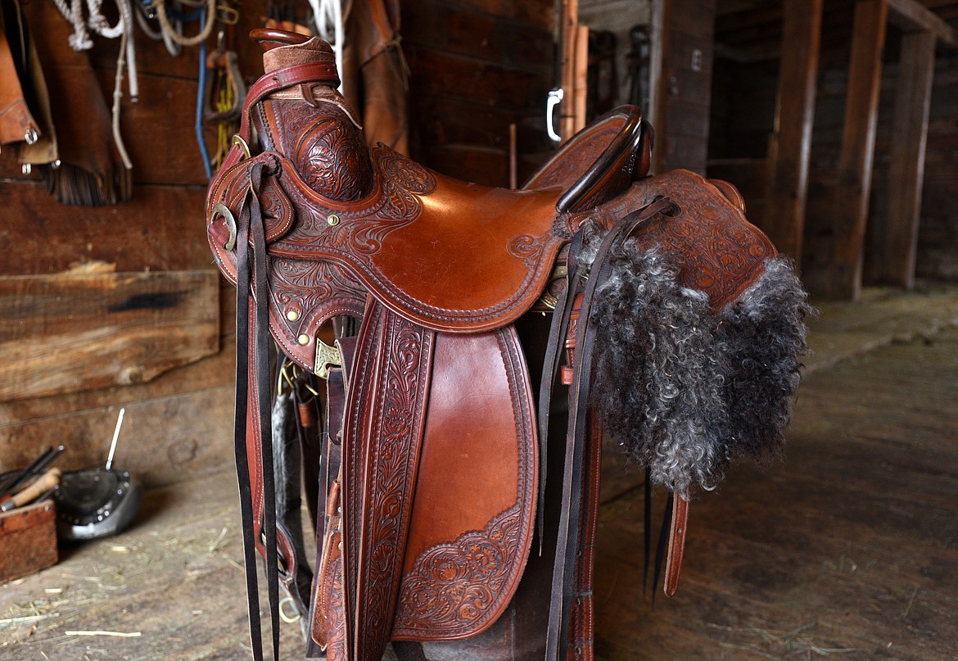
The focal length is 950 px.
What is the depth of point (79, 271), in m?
1.815
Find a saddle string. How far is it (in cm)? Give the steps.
Location: (553, 370)
Endpoints: (541, 554), (579, 232)
Size in pixels = √((579 - 541)² + (554 - 232)²) = 324 px
Physical size ≈ 38.8 cm
Depth = focal length × physical size / size in pixels = 950 × 38.8 / 324 = 113.8 cm
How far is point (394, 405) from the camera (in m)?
1.135
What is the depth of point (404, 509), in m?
1.148
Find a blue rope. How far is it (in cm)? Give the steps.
Location: (199, 103)
Endpoints: (203, 7), (207, 178)
Size in pixels = √((207 - 203)² + (178 - 7)²) = 171 px
Physical size ≈ 34.2 cm
Depth = focal length × physical size / size in pixels = 950 × 34.2 / 171 = 190.0 cm
